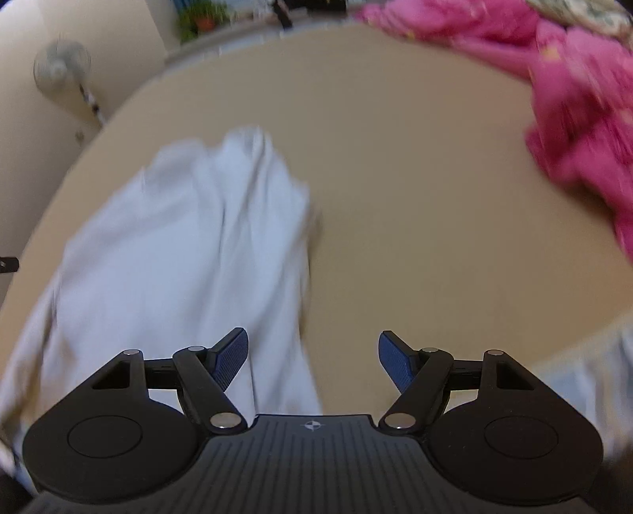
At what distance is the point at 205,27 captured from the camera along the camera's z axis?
150.0 cm

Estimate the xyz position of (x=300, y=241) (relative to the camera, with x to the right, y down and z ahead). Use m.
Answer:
(-0.014, -0.026, 0.304)

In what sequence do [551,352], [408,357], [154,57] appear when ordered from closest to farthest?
1. [408,357]
2. [551,352]
3. [154,57]

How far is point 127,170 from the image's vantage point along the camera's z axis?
0.547 metres

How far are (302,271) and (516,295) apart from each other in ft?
0.717

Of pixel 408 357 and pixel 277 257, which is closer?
pixel 408 357

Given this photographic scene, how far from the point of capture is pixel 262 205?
0.330 meters

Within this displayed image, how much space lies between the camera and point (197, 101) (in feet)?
2.255

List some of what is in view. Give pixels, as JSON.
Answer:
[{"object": "pink blanket", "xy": [573, 110]}]

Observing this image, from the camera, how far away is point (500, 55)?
514 mm

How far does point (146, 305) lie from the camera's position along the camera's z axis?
28.2 cm

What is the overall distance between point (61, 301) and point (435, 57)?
99.7 centimetres

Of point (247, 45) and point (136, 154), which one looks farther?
point (247, 45)

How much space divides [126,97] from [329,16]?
4.769 ft

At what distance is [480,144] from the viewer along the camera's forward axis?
376 mm

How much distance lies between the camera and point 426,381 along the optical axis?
74 millimetres

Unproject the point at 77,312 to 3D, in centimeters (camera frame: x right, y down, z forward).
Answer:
(-32.3, 6.2, 30.7)

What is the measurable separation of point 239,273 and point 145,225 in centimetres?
19.3
